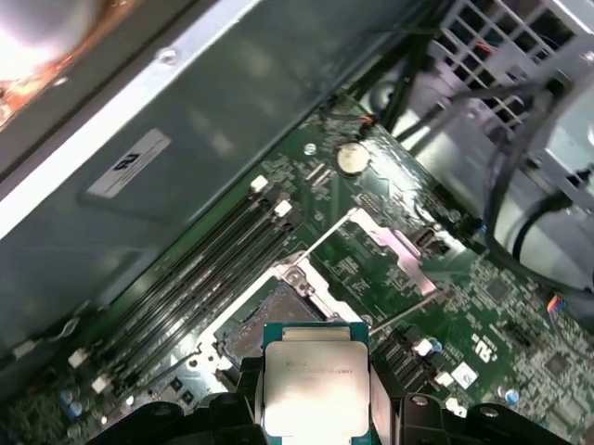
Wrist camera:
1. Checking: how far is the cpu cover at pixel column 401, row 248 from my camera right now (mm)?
232 mm.
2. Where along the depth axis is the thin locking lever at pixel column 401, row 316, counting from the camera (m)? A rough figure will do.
0.23 m.
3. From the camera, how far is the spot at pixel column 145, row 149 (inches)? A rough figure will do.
5 in.
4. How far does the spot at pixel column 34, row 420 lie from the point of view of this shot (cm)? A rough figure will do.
23 cm.
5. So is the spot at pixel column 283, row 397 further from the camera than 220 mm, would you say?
No.
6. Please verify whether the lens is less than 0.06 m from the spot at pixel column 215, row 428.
No.
